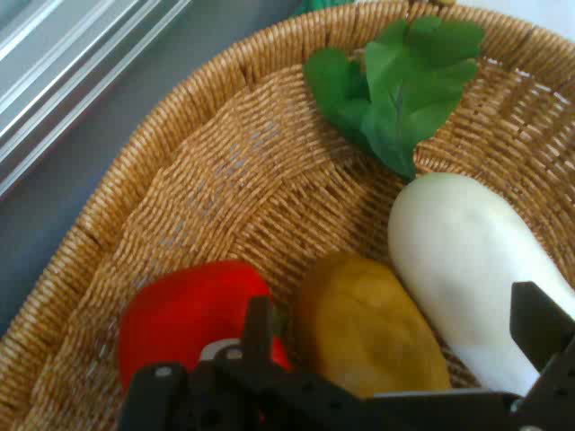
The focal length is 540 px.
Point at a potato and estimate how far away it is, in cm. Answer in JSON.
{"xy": [362, 334], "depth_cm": 20.5}
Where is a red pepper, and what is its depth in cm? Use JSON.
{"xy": [194, 307], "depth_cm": 21.5}
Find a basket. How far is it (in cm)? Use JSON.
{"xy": [234, 171], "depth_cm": 27.5}
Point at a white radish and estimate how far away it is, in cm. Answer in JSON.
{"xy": [462, 246], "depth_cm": 22.5}
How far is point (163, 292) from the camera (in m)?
0.226
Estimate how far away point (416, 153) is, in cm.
29.6
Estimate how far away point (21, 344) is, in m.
0.210
